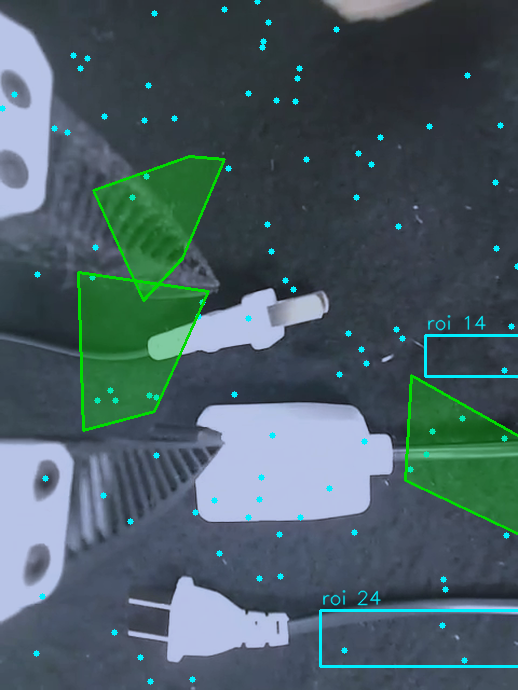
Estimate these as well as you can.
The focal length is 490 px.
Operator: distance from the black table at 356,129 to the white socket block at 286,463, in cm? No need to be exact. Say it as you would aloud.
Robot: Nine centimetres.
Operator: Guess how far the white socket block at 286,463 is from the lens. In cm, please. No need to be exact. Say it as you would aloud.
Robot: Fourteen centimetres.
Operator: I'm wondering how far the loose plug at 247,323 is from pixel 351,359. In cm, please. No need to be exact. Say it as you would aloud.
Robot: Four centimetres.
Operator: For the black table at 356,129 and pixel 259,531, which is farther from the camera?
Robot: Pixel 259,531.
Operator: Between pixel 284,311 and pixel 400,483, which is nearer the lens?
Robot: Pixel 284,311.
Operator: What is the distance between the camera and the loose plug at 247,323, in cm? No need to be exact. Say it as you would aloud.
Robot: Twelve centimetres.
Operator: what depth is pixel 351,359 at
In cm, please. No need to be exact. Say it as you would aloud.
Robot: Fifteen centimetres.
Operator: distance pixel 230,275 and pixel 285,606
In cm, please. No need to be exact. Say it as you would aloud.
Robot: Eleven centimetres.
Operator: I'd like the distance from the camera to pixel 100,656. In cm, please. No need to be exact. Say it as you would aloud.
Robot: Seventeen centimetres.
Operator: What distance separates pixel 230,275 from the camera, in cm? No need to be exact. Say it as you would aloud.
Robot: Fourteen centimetres.
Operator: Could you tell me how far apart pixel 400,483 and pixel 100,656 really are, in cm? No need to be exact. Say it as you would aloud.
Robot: Twelve centimetres.
